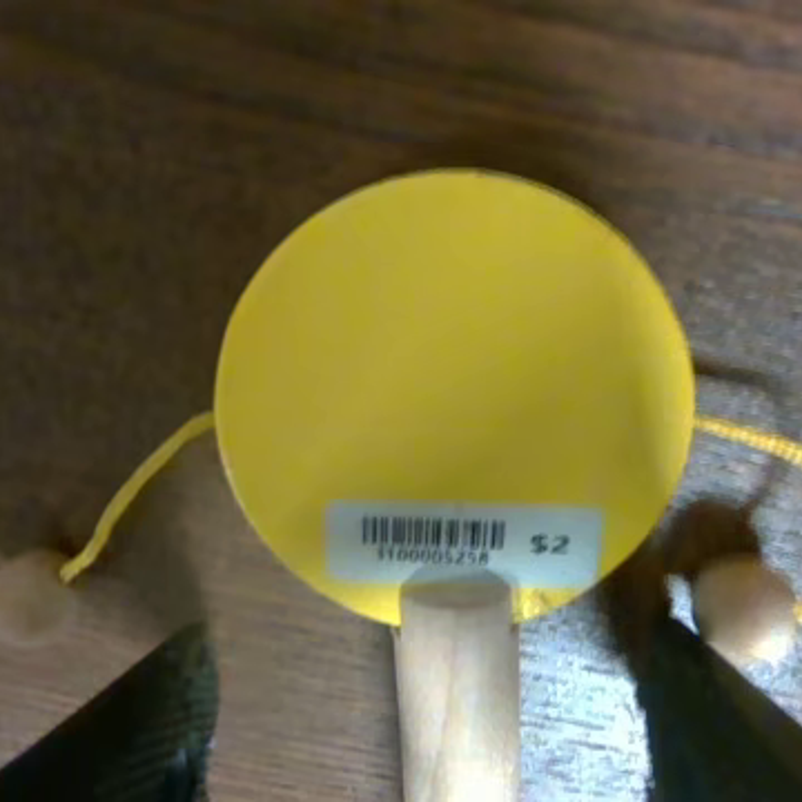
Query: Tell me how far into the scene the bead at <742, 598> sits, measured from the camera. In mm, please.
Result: Around 90 mm.
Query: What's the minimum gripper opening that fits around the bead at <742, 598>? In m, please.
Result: Around 0.012 m.
